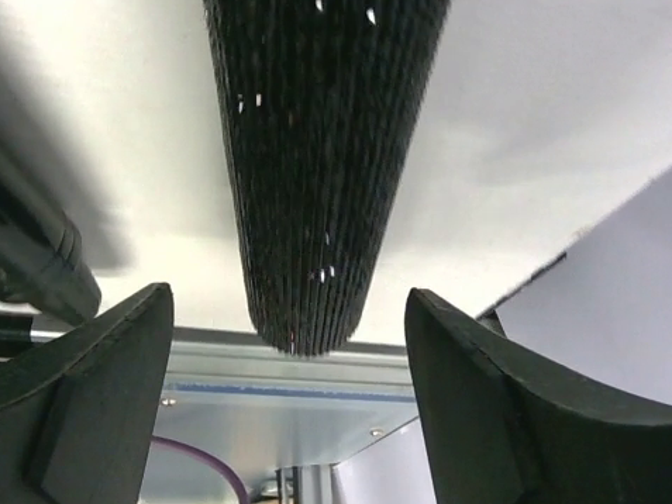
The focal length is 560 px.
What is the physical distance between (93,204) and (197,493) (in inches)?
24.63

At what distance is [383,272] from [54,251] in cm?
11.9

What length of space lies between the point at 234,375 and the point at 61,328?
0.104 metres

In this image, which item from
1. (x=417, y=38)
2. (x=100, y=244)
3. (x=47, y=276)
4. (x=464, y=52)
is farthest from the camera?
(x=100, y=244)

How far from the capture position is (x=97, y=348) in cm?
9.4

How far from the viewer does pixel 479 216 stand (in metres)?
0.188

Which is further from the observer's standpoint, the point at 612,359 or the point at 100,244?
the point at 612,359

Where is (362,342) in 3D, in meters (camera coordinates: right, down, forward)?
(0.013, 0.046, 0.288)

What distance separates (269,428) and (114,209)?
0.946 feet

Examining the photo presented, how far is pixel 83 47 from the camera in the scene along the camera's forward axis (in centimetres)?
11.6

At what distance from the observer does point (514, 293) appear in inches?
12.04

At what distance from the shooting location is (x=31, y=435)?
0.069m

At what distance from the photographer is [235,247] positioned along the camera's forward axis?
0.631 ft

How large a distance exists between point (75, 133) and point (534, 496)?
0.423 feet

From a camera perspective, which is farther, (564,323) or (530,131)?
(564,323)

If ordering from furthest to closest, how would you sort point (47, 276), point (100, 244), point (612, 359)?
point (612, 359) > point (100, 244) > point (47, 276)

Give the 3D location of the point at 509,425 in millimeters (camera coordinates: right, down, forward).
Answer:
(24, 24, 80)

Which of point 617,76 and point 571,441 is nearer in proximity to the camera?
point 571,441

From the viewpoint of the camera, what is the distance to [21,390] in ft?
0.240

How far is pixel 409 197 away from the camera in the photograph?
176mm

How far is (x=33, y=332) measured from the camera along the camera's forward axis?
24.4cm

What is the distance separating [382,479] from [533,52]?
0.418m

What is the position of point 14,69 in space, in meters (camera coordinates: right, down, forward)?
(-0.073, -0.041, 0.119)
